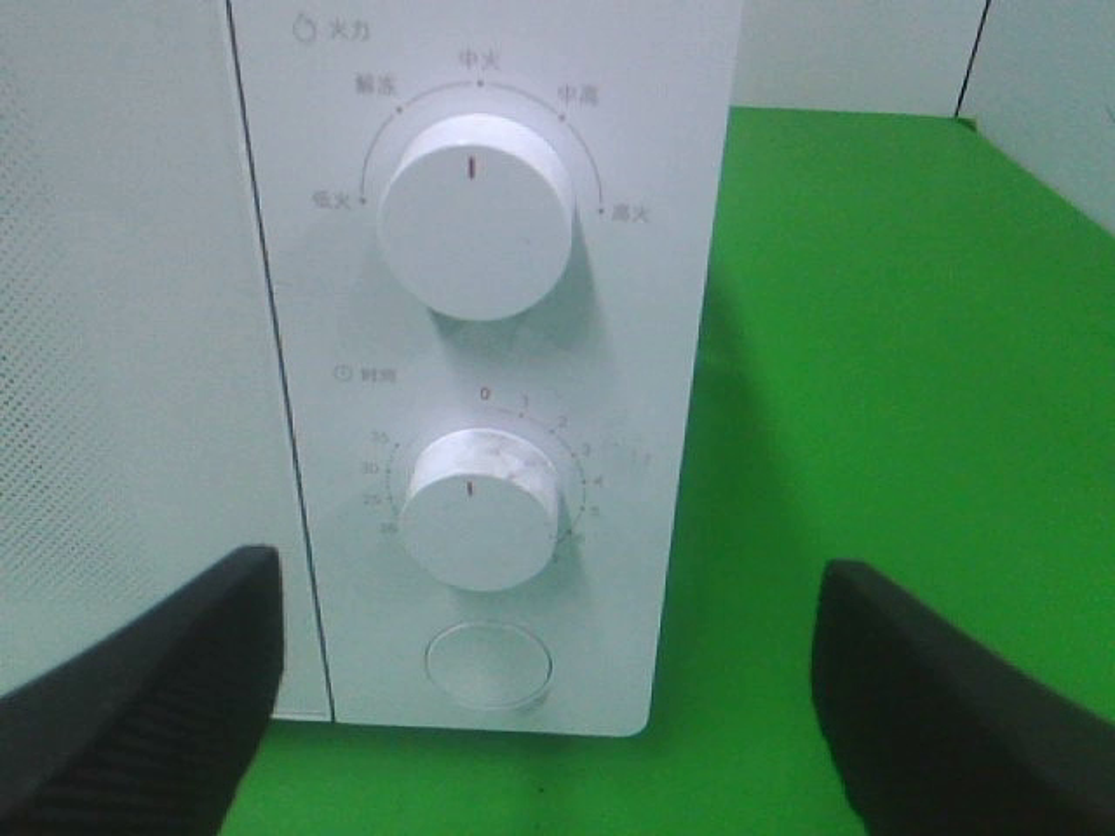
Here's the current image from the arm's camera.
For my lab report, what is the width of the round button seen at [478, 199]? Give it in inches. about 1.4 in
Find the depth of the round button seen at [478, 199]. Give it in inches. about 6.3 in
